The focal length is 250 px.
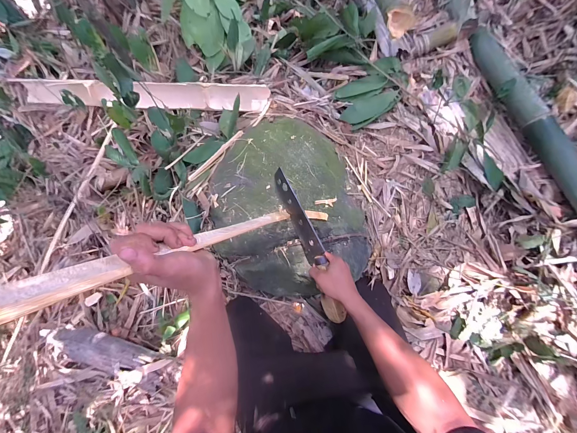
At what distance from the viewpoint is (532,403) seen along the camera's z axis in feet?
2.35

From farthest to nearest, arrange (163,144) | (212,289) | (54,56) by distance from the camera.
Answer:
(54,56), (163,144), (212,289)

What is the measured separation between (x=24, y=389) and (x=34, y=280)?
129.1 cm

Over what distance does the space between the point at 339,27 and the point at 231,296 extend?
96.1 centimetres

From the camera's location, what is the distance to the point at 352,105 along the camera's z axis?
87.5 centimetres

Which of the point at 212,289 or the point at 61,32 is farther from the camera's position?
the point at 61,32

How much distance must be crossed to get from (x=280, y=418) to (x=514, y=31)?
4.872 feet

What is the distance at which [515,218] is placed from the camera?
0.76 m

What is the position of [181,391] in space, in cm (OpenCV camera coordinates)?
(-14.5, 23.7, 33.8)

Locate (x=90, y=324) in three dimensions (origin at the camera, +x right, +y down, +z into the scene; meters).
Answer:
(-0.754, 0.410, 0.951)

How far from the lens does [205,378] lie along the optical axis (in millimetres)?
336

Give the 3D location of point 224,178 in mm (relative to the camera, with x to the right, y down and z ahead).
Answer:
(-178, -106, 700)

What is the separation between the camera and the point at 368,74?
2.875 feet

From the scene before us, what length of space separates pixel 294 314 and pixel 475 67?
3.570ft

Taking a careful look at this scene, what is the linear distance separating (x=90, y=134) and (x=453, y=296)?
56.57 inches

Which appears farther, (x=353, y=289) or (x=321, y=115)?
(x=321, y=115)

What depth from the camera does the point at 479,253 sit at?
76.6cm

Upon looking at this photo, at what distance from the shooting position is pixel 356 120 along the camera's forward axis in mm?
870

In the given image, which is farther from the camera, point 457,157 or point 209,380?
point 457,157

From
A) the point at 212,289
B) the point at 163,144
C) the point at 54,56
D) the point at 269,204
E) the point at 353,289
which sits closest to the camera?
the point at 212,289

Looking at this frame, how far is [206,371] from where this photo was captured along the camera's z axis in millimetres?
336

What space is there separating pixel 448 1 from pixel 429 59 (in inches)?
9.42

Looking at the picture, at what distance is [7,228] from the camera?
73.04 inches
